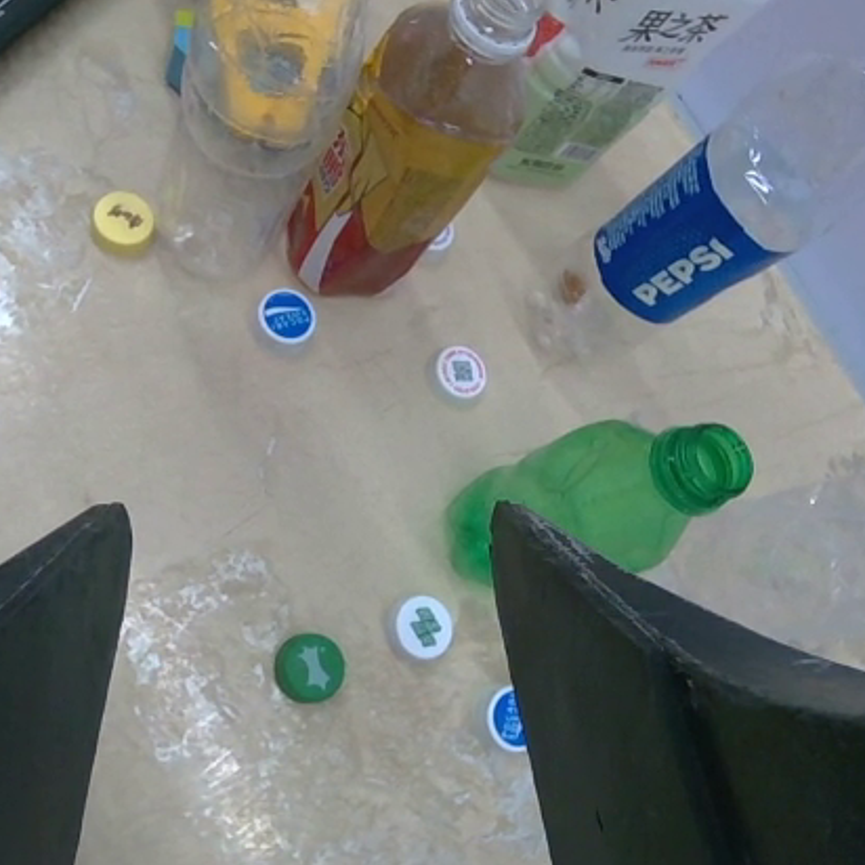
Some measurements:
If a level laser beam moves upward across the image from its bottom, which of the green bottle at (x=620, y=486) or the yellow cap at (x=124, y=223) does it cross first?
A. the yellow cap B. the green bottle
B
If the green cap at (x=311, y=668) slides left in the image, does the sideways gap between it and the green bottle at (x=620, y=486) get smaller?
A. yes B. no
B
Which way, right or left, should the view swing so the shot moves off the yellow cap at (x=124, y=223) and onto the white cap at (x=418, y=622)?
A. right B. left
A
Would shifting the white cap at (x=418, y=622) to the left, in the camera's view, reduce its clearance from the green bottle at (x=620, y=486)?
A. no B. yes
A
